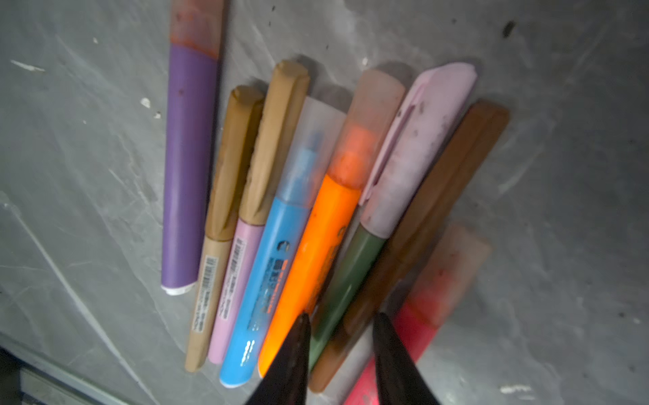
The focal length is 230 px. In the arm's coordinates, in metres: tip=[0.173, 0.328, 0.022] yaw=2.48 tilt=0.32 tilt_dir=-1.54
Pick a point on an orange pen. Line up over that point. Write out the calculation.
Orange pen: pixel (308, 252)
Where the gripper would land: (337, 321)
Error right in the picture ≈ -0.011 m
Error up in the picture ≈ 0.030 m
Picture right, in the arm's axes = (cos(yaw), sin(yaw)) = (cos(2.48), sin(2.48)) = (-0.789, 0.614)
Picture up, in the arm's axes = (-sin(yaw), cos(yaw)) = (-0.614, -0.789)
Move = error right × picture right + error up × picture up = -0.011 × (-0.789, 0.614) + 0.030 × (-0.614, -0.789) = (-0.010, -0.030) m
Goal = tip + move = (0.173, 0.328) + (-0.010, -0.030) = (0.163, 0.298) m
Length of the move = √((-0.010)² + (-0.030)²) = 0.032 m
Lined up to begin with (within 0.02 m)? 0.032 ≥ 0.02, so no
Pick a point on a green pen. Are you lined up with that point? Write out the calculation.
Green pen: pixel (347, 280)
Where the gripper would land: (337, 321)
Error right in the picture ≈ 0.004 m
Error up in the picture ≈ 0.019 m
Picture right, in the arm's axes = (cos(yaw), sin(yaw)) = (cos(2.48), sin(2.48)) = (-0.789, 0.614)
Picture up, in the arm's axes = (-sin(yaw), cos(yaw)) = (-0.614, -0.789)
Move = error right × picture right + error up × picture up = 0.004 × (-0.789, 0.614) + 0.019 × (-0.614, -0.789) = (-0.015, -0.013) m
Goal = tip + move = (0.173, 0.328) + (-0.015, -0.013) = (0.158, 0.315) m
Length of the move = √((-0.015)² + (-0.013)²) = 0.01985 m
Lined up (within 0.02 m)? 0.01985 < 0.02, so yes
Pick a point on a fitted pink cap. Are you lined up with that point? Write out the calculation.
Fitted pink cap: pixel (414, 151)
Where the gripper would land: (337, 321)
Error right in the picture ≈ 0.026 m
Error up in the picture ≈ 0.067 m
Picture right, in the arm's axes = (cos(yaw), sin(yaw)) = (cos(2.48), sin(2.48)) = (-0.789, 0.614)
Picture up, in the arm's axes = (-sin(yaw), cos(yaw)) = (-0.614, -0.789)
Move = error right × picture right + error up × picture up = 0.026 × (-0.789, 0.614) + 0.067 × (-0.614, -0.789) = (-0.062, -0.037) m
Goal = tip + move = (0.173, 0.328) + (-0.062, -0.037) = (0.111, 0.291) m
Length of the move = √((-0.062)² + (-0.037)²) = 0.072 m
Lined up (within 0.02 m)? 0.072 ≥ 0.02, so no
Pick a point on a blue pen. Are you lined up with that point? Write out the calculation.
Blue pen: pixel (267, 267)
Where the gripper would land: (337, 321)
Error right in the picture ≈ -0.027 m
Error up in the picture ≈ 0.023 m
Picture right, in the arm's axes = (cos(yaw), sin(yaw)) = (cos(2.48), sin(2.48)) = (-0.789, 0.614)
Picture up, in the arm's axes = (-sin(yaw), cos(yaw)) = (-0.614, -0.789)
Move = error right × picture right + error up × picture up = -0.027 × (-0.789, 0.614) + 0.023 × (-0.614, -0.789) = (0.007, -0.035) m
Goal = tip + move = (0.173, 0.328) + (0.007, -0.035) = (0.180, 0.293) m
Length of the move = √(0.007² + (-0.035)²) = 0.036 m
Lined up (within 0.02 m)? 0.036 ≥ 0.02, so no
